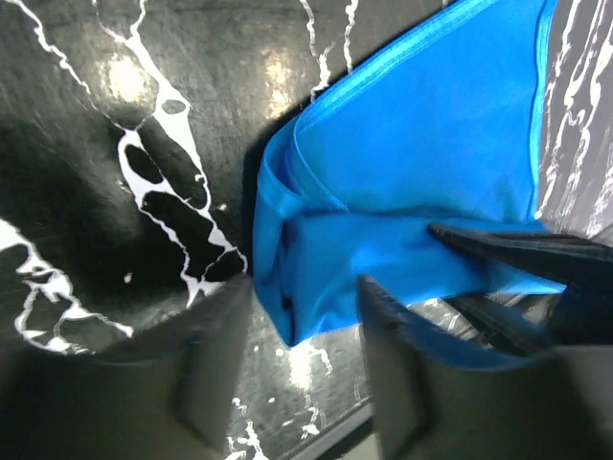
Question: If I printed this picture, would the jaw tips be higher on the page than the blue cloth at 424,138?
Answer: no

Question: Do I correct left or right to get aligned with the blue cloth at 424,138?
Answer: right

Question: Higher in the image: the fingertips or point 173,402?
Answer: the fingertips

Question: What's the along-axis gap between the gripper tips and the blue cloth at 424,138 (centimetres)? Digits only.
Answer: 7.3

